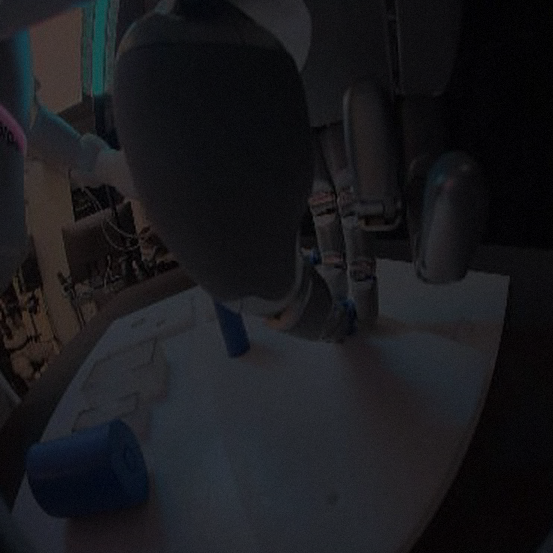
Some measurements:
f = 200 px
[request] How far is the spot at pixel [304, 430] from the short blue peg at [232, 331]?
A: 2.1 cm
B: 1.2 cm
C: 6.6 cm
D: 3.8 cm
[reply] C
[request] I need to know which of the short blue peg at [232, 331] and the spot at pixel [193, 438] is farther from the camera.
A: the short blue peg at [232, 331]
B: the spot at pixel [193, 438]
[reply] A
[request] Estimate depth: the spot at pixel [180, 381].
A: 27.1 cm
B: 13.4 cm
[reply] B
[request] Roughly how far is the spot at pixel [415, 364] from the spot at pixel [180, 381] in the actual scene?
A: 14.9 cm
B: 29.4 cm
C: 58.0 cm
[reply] A
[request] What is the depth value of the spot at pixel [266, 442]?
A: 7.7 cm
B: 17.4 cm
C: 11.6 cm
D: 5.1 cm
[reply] A
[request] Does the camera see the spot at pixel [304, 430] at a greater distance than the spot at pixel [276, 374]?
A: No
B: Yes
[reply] A
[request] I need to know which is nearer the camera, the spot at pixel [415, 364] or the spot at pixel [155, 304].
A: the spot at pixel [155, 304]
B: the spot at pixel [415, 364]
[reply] B
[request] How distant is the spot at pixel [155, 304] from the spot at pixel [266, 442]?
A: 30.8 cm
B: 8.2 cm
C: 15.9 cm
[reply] A
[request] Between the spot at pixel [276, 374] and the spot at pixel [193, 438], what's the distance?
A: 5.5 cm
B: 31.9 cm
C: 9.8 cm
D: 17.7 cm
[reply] A
